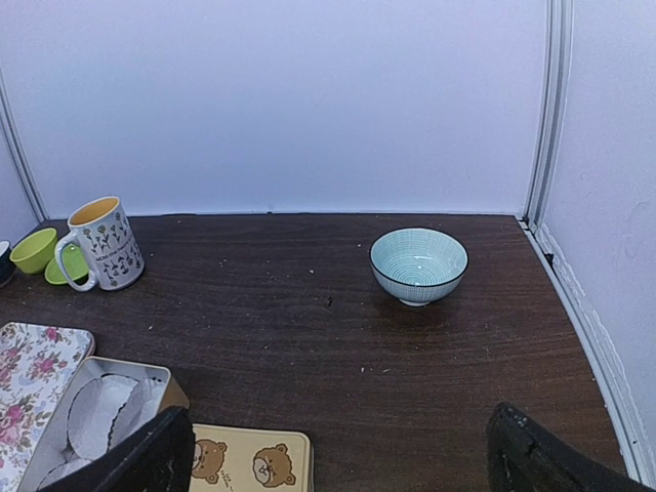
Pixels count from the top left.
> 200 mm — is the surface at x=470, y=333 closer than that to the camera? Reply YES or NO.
NO.
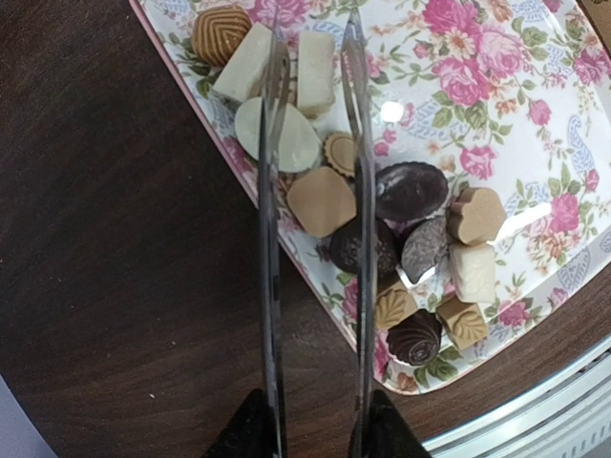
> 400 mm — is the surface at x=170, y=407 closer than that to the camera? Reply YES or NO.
YES.
